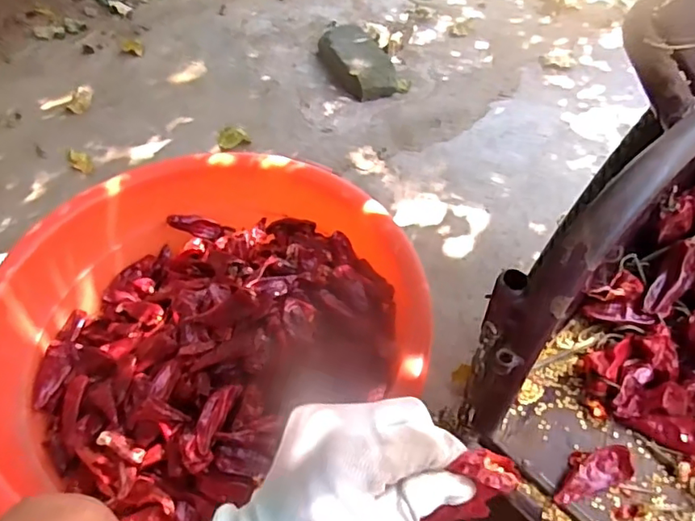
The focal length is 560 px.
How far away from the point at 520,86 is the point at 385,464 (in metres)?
1.244

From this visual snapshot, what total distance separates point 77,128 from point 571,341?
1.099 meters

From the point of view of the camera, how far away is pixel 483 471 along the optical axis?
0.914 ft

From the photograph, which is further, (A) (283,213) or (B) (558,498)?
(A) (283,213)

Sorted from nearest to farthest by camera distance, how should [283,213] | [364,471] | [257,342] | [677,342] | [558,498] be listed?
[364,471], [558,498], [677,342], [257,342], [283,213]

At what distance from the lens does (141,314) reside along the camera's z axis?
0.825m

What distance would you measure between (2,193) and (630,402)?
1122 mm

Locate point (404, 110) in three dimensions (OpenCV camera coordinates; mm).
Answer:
(126, -335, 1243)

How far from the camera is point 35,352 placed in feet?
2.518

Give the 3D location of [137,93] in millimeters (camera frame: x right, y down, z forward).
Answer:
(-477, -381, 1264)

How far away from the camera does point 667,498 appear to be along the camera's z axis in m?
0.387

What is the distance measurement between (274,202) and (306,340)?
281 millimetres

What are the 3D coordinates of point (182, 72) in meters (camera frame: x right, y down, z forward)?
(-0.385, -0.438, 1.298)

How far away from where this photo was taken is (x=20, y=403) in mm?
713

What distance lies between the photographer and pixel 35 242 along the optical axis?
0.770m

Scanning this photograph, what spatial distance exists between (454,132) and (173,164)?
0.640m

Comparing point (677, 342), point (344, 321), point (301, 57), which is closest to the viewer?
point (677, 342)

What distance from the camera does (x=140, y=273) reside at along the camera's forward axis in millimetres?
881

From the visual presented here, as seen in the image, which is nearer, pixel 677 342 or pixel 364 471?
pixel 364 471

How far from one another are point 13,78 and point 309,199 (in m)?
0.890

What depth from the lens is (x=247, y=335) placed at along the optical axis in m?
0.672

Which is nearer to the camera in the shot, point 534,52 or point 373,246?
point 373,246

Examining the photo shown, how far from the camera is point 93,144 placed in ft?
3.797
